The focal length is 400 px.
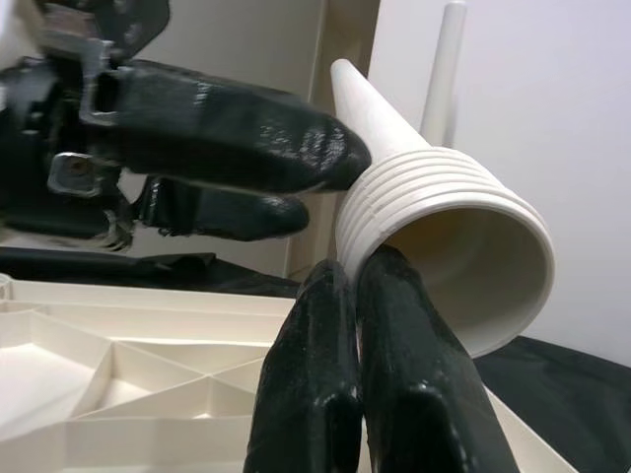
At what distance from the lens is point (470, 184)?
0.272 feet

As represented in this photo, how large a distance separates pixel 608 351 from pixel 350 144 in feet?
1.625

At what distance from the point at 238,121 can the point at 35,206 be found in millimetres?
56

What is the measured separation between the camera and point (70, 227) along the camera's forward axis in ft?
0.330

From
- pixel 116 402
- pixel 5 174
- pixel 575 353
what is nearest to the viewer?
pixel 5 174

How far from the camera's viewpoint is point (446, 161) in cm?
9.4

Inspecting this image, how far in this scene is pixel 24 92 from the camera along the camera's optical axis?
8.9 cm

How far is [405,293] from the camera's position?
0.227 feet

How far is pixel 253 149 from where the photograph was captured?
0.083 metres

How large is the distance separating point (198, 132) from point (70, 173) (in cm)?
3.7

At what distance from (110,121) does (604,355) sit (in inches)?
21.28

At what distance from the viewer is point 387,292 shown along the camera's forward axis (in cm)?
7.0

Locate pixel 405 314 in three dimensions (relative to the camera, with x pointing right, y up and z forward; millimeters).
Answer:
(14, -13, 64)

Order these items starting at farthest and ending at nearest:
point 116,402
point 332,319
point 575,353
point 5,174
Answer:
point 575,353
point 116,402
point 5,174
point 332,319

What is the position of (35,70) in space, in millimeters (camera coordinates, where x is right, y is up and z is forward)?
(-64, 37, 91)

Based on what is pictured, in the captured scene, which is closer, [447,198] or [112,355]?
[447,198]

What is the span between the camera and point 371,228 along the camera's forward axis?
8.6 centimetres

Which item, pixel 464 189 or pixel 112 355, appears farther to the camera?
pixel 112 355

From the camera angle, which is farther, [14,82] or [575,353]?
[575,353]

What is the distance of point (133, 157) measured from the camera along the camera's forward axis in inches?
3.22

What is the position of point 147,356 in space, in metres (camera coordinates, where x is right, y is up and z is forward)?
(-0.127, -0.094, 0.298)
